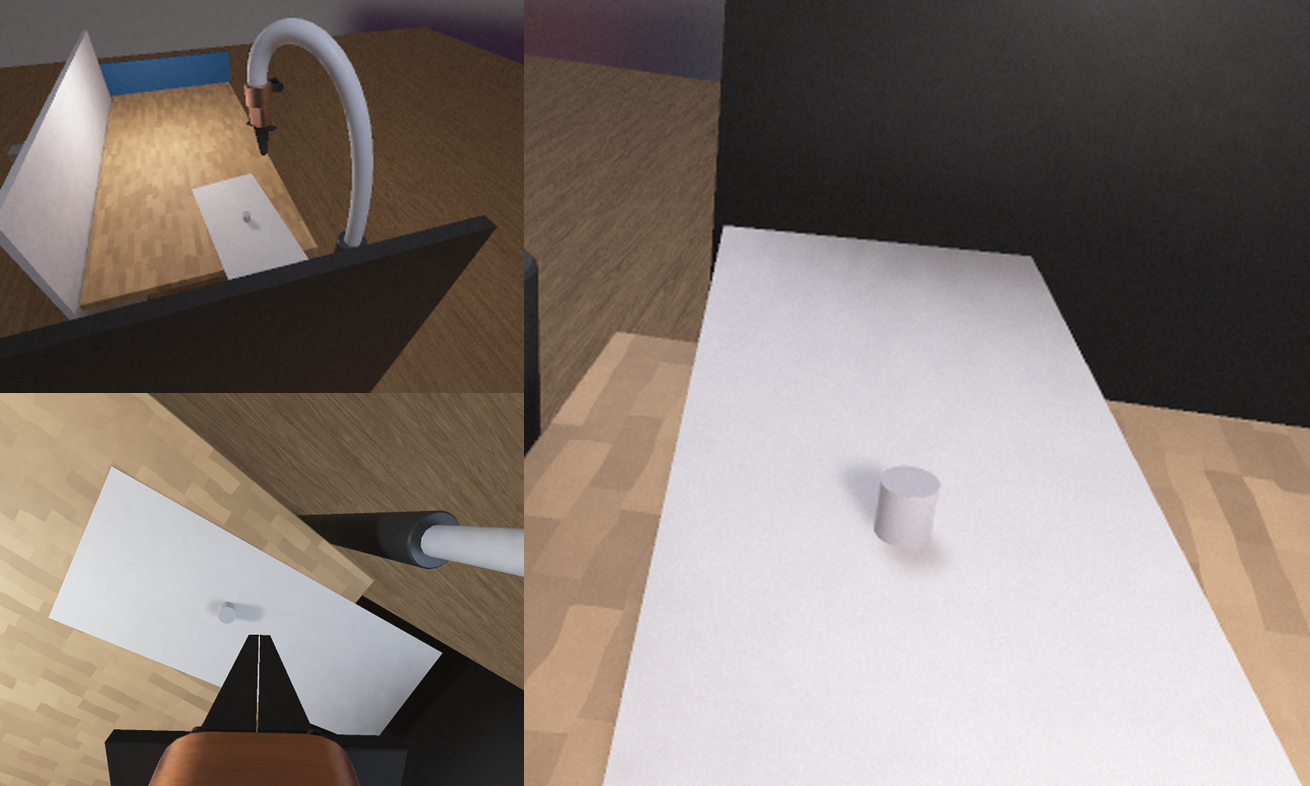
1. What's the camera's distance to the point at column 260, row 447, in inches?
41.6 inches
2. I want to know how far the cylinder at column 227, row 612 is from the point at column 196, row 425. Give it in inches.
37.2 inches
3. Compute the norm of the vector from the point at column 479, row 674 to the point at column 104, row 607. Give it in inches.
28.1 inches
